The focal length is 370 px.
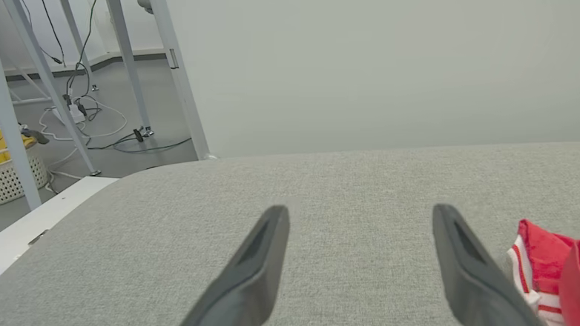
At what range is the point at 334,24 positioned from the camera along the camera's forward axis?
24.11 inches

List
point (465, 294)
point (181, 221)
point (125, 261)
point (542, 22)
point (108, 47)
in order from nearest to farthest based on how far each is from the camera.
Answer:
point (465, 294) → point (125, 261) → point (181, 221) → point (542, 22) → point (108, 47)

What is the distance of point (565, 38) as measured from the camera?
1.749 feet

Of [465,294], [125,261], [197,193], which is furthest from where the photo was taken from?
[197,193]

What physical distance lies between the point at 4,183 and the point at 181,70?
101.6 centimetres

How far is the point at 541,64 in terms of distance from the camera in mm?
559

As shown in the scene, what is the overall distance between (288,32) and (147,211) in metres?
0.390

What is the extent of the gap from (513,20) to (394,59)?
196mm

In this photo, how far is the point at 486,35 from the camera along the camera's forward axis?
1.841ft

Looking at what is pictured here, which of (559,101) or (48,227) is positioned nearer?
(559,101)

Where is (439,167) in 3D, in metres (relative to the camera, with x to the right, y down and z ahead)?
(0.165, 0.004, 0.382)

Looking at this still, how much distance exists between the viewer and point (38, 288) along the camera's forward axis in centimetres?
32.7

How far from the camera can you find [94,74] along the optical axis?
2.969 meters

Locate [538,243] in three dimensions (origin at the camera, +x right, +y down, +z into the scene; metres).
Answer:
(0.163, 0.052, 0.212)

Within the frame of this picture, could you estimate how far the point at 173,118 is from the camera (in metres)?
1.885

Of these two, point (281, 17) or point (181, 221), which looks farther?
point (281, 17)

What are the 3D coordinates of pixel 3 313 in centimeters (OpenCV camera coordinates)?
(-23.0, 12.1, 30.9)

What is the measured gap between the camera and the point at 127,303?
0.283 metres

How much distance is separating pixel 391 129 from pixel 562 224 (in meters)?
0.430

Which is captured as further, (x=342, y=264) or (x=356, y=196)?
(x=356, y=196)

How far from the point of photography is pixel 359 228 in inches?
12.07

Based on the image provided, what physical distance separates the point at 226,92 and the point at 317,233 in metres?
0.480

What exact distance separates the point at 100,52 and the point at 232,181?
3.083 metres
